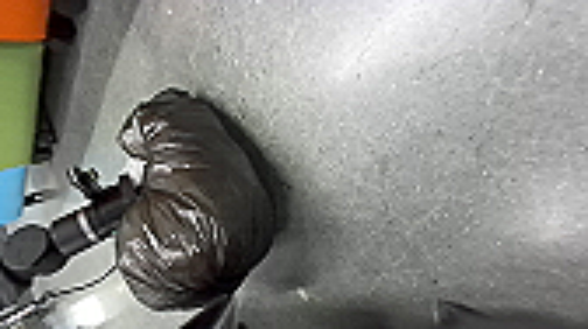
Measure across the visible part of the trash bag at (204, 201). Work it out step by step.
Physical size ~ 14.5 cm
Edges: (138, 201), (267, 201)
Apparent size = 267 - 138 = 129 px
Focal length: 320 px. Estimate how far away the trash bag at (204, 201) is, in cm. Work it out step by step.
Depth = focal length * physical size / apparent size = 320 * 14.5 / 129 = 36.0 cm
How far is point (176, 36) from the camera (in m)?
0.529
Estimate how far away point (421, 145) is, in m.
0.317
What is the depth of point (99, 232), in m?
0.461
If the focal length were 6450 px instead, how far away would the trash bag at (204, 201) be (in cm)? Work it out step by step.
Depth = focal length * physical size / apparent size = 6450 * 14.5 / 129 = 725.0 cm
